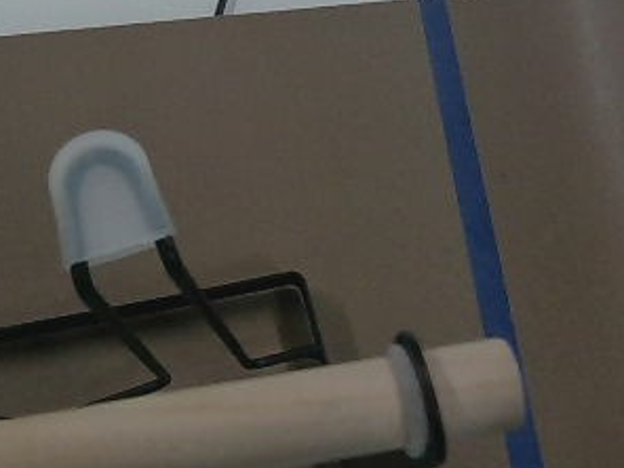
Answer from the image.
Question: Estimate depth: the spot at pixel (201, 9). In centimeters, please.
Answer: Around 48.6 cm

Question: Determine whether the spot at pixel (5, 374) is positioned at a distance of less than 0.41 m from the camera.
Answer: Yes

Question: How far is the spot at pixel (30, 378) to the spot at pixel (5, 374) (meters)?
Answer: Around 0.009 m

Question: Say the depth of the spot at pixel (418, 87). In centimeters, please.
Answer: Around 36.3 cm

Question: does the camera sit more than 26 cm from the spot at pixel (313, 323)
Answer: Yes

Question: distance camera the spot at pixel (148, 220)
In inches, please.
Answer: Around 6.9 in

